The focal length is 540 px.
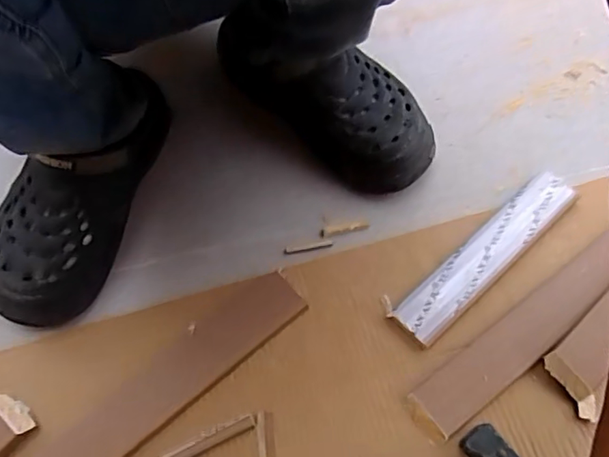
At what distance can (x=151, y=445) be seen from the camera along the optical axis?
474 millimetres

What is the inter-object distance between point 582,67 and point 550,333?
1.120 feet

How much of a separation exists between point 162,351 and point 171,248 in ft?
0.367

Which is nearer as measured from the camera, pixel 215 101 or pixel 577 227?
pixel 577 227

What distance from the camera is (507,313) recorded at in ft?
1.685

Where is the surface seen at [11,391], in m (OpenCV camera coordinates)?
(-0.273, 0.153, 0.506)

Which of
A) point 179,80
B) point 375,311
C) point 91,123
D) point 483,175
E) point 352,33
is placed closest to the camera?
point 352,33

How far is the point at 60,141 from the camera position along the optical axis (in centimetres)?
42.9

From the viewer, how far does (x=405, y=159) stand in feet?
1.806

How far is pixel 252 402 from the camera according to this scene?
0.492 meters

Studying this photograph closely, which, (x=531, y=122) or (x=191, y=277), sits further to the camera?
(x=531, y=122)

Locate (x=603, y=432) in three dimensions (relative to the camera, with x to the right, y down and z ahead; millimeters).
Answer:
(176, 120, 307)

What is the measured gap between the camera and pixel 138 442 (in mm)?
477

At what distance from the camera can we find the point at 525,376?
49.4 cm

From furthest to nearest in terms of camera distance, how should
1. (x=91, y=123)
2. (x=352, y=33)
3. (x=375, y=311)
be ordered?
(x=375, y=311) → (x=91, y=123) → (x=352, y=33)

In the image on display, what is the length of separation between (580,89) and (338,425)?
47.7cm

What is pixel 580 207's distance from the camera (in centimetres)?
56.6

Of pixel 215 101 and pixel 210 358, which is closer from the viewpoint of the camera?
pixel 210 358

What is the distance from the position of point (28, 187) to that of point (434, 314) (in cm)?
41.1

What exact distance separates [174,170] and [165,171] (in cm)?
1.0

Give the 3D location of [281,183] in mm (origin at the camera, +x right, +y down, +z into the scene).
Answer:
(-25, -49, 605)

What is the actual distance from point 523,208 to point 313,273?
23.0 centimetres

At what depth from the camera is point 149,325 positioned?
53.7 cm
